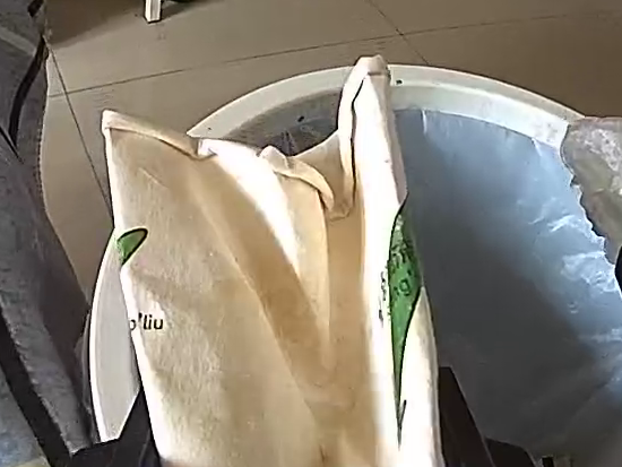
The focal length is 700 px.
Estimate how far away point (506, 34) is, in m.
1.296
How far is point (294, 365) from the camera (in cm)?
10.2
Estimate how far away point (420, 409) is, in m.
0.094
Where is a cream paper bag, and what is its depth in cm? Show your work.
Location: (271, 274)
Edge pixels: (141, 372), (429, 323)
Apparent size = sqrt((429 - 141)^2 + (372 - 323)^2) = 292 px
Physical size: about 4.3 cm
Depth = focal length * physical size / apparent size = 700 * 4.3 / 292 = 10.3 cm
